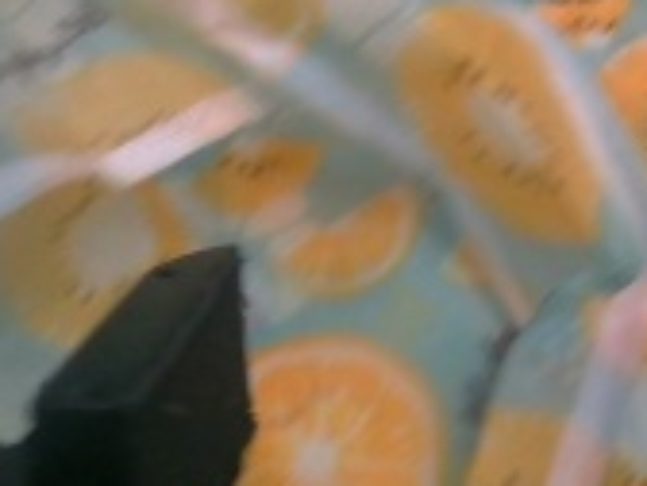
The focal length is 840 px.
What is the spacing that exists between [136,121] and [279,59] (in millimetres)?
36

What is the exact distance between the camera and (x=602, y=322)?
6.57 inches

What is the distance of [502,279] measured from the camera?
17.5cm

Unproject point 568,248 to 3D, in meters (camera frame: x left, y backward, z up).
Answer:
(-0.053, -0.175, -0.001)

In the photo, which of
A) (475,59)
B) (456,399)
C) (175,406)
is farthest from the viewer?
(475,59)

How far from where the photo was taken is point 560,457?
0.517 ft

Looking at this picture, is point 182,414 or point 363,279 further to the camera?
point 363,279

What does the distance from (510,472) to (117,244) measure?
99 millimetres

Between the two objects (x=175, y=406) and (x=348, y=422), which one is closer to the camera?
(x=175, y=406)

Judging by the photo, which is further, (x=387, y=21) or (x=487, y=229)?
(x=387, y=21)

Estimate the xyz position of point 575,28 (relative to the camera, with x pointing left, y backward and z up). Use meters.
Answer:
(-0.062, -0.199, 0.052)

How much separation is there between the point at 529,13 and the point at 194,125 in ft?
0.280

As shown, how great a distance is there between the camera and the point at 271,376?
0.577 ft

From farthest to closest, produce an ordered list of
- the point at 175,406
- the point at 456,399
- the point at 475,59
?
the point at 475,59 → the point at 456,399 → the point at 175,406

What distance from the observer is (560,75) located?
0.189 m

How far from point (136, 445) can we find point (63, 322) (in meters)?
0.127

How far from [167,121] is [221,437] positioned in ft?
0.400

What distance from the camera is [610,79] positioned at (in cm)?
19.1

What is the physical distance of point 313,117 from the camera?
0.196 m

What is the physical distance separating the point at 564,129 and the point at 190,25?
0.091 m

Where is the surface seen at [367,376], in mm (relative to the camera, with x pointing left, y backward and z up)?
(-10, -171, -27)

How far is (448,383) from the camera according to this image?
0.167 meters

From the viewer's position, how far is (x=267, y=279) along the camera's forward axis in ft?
0.606
